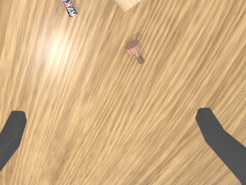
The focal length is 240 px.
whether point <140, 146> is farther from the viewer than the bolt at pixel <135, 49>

Yes

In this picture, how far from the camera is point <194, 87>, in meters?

About 0.345 m

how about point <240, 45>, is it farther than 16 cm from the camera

Yes

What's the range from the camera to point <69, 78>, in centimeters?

About 30.9 cm

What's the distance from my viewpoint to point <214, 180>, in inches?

About 20.9 in

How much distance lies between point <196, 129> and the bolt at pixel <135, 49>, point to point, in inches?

About 8.1 in

